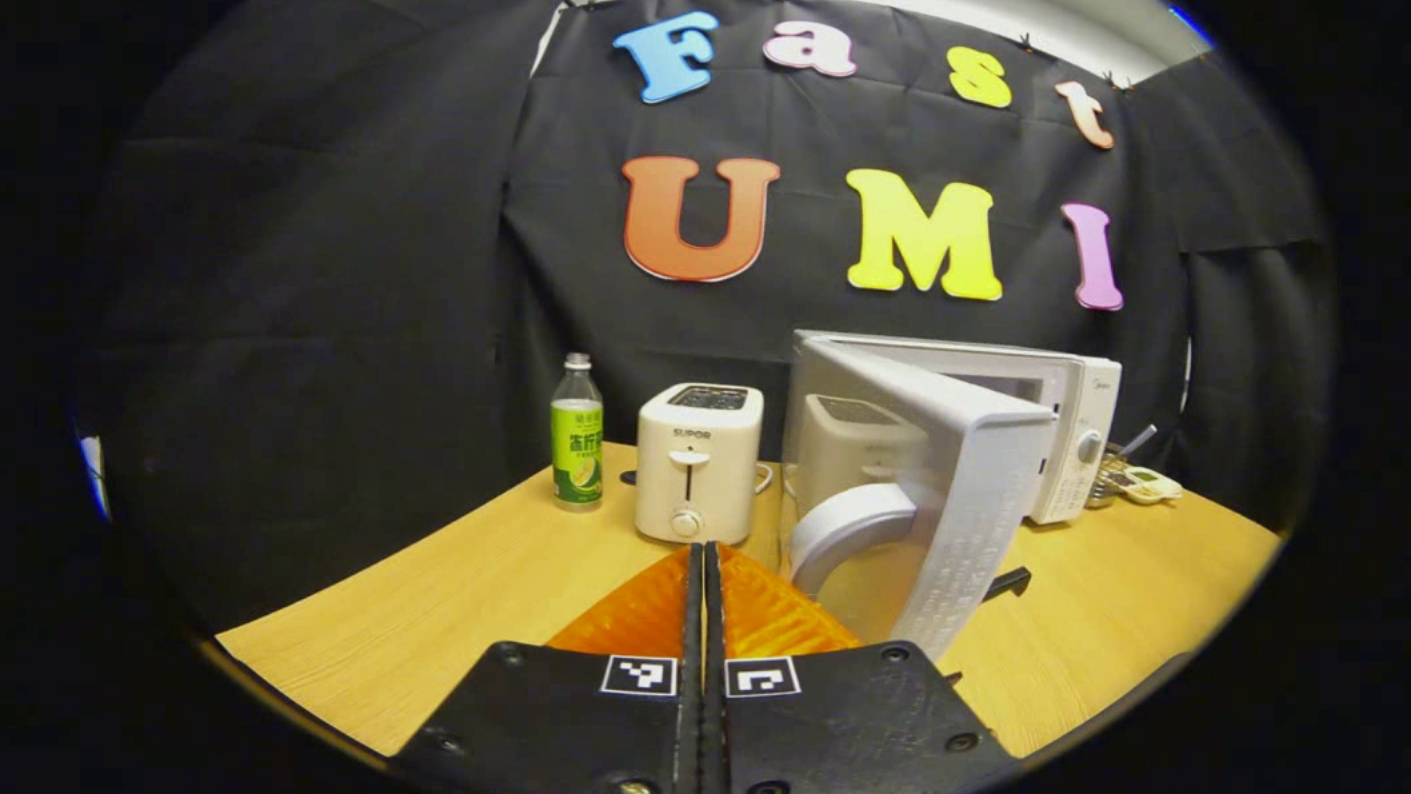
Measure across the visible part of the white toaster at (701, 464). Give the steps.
Actual size ≈ 11.8 cm
Edge pixels: (637, 459), (758, 469)
Size in pixels = √((758 − 637)² + (469 − 459)²) = 121 px
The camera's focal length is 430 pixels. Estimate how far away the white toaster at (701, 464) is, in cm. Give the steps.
Depth = focal length × actual size ÷ size in pixels = 430 × 11.8 ÷ 121 = 41.9 cm
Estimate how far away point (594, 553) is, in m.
0.368
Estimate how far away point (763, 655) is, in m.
0.075
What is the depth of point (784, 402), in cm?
78.4
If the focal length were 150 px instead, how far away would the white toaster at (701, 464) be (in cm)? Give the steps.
Depth = focal length × actual size ÷ size in pixels = 150 × 11.8 ÷ 121 = 14.6 cm
